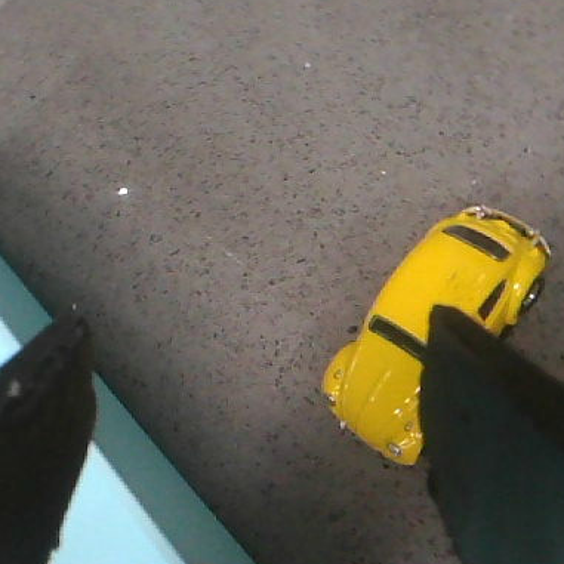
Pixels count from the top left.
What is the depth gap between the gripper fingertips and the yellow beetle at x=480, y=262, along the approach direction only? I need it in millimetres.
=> 150 mm
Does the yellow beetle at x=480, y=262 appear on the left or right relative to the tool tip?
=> right
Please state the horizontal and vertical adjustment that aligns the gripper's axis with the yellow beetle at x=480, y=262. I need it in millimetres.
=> 89 mm right / 50 mm down
